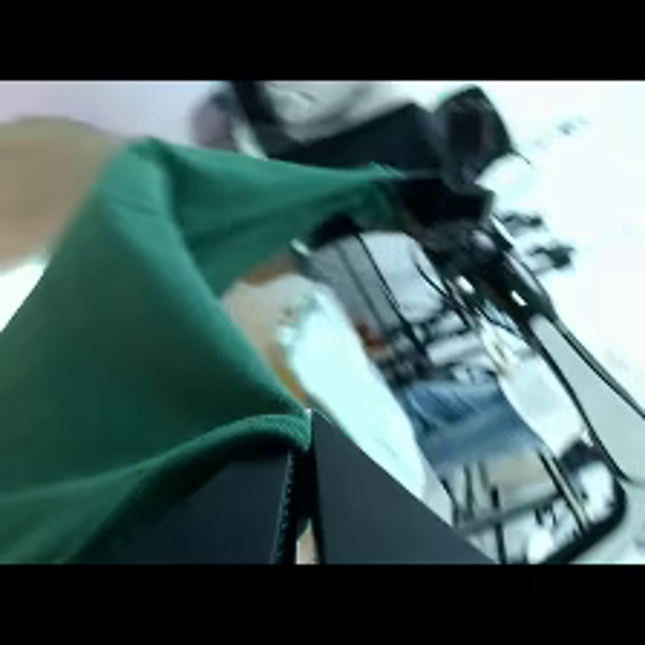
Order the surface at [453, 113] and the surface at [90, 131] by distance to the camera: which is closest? surface at [90, 131]
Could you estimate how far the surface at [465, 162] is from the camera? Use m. 1.70
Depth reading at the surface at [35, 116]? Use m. 0.61
